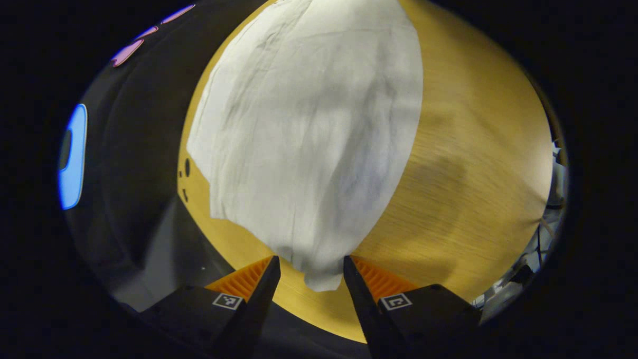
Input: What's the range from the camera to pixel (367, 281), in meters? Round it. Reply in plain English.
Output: In this image, the depth of pixel (367, 281) is roughly 0.08 m.
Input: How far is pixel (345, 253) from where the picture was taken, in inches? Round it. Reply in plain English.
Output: Measured from the camera, pixel (345, 253) is 5 in away.
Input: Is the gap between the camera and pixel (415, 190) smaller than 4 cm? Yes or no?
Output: No
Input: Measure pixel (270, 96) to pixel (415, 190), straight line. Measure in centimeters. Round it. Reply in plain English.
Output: The actual distance between pixel (270, 96) and pixel (415, 190) is close to 17 cm.
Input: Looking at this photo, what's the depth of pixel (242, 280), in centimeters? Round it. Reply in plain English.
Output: Pixel (242, 280) is at a depth of 8 cm.
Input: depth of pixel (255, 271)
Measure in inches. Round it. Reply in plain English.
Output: Measured from the camera, pixel (255, 271) is 4 in away.
